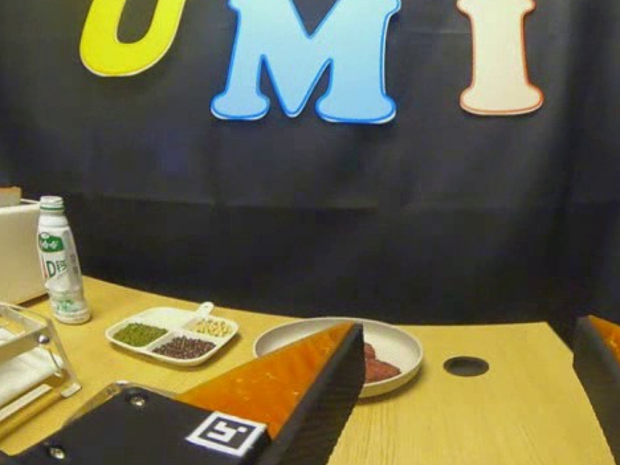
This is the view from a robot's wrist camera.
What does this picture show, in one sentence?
A gripper with orange-sided fingers reaches over a table holding a white bottle, a divided dish of beans, and a pale bowl with reddish items in it, with big colourful letters on a dark backdrop behind.

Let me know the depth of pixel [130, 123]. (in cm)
83.3cm.

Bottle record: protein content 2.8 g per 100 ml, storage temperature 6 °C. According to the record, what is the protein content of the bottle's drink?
The protein content is 2.8 g per 100 ml.

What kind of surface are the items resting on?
They are on a light wood-look tabletop.

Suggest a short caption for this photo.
Robot gripper facing a tabletop with food

